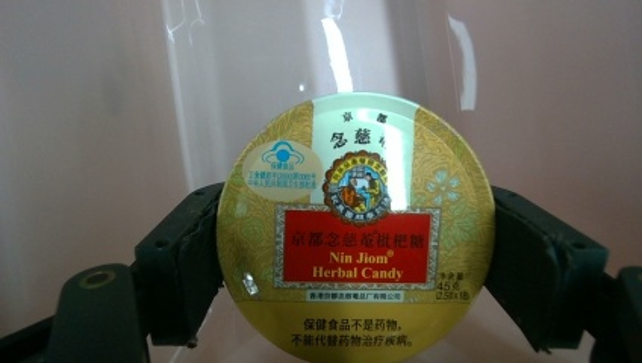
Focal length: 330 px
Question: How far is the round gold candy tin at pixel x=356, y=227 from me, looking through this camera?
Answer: Maybe 78 mm.

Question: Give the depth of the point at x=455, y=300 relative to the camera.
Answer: Depth: 81 mm.

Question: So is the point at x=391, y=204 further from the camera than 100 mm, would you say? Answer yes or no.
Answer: no

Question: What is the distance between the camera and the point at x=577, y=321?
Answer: It's 65 mm away.

